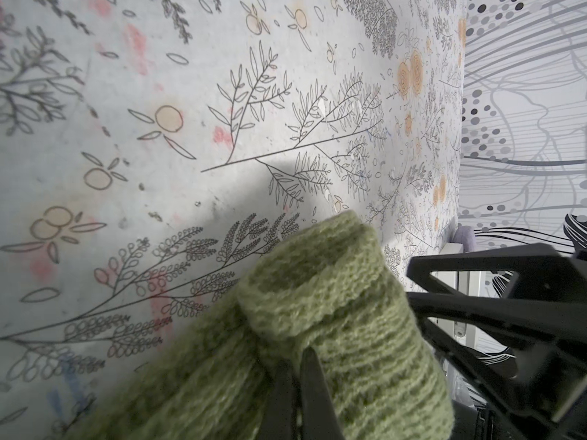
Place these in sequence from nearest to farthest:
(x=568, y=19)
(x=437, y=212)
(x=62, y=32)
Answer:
1. (x=62, y=32)
2. (x=437, y=212)
3. (x=568, y=19)

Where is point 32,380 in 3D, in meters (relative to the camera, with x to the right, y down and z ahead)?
(-0.065, 0.038, 0.062)

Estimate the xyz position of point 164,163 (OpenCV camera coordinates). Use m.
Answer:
(-0.042, -0.017, 0.082)

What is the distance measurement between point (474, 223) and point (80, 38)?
653 millimetres

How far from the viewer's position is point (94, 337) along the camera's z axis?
0.233 ft

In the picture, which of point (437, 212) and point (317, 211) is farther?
point (437, 212)

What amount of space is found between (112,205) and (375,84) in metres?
0.19

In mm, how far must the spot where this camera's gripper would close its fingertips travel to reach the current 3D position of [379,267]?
48

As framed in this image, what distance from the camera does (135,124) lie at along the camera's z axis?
75mm

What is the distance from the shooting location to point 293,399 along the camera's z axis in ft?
0.23

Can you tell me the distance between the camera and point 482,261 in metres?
0.15

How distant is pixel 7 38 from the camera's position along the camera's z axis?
5.6cm

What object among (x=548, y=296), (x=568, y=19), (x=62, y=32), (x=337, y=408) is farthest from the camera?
(x=568, y=19)

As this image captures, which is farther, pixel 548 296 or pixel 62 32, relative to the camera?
pixel 548 296

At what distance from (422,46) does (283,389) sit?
32.4 centimetres

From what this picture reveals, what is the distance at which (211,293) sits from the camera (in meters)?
0.10

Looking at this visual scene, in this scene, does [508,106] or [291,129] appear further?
[508,106]

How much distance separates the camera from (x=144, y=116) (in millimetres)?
77

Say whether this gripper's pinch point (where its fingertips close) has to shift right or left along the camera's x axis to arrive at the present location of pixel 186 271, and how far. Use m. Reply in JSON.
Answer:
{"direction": "left", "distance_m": 0.039}

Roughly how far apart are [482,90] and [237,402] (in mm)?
637

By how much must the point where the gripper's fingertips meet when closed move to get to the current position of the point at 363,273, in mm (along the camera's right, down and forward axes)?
(26, -32, 0)

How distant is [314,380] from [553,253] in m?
0.16

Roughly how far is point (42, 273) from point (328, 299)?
0.265 feet

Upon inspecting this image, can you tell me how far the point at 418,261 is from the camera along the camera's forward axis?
172mm

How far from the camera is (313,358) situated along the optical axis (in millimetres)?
85

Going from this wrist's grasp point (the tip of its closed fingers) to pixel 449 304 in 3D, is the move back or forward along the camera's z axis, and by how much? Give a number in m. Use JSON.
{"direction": "forward", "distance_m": 0.032}

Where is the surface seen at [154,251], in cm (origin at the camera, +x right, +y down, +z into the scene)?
(-4.5, 1.0, 8.1)
